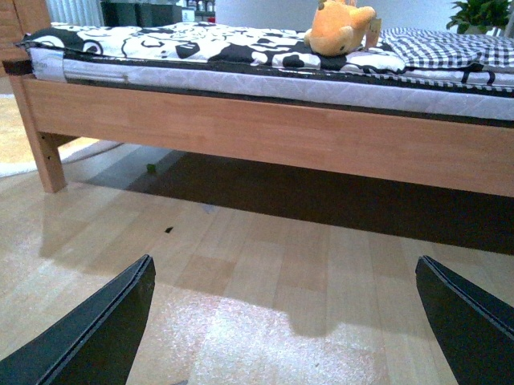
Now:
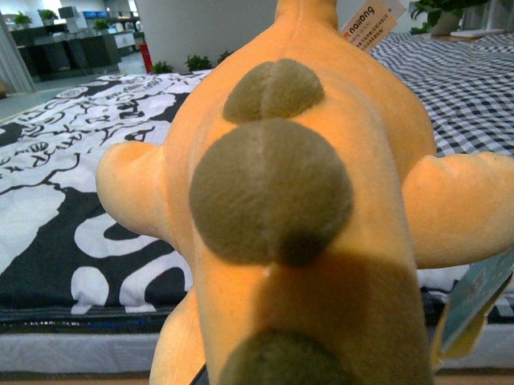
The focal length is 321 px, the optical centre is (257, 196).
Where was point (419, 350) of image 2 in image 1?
on the gripper
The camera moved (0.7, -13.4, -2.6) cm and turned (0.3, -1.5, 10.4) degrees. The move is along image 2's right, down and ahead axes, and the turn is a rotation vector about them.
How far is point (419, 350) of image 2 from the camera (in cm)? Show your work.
In image 1: it moves with the camera, so can't triangulate
Estimated depth ≈ 6.4 cm
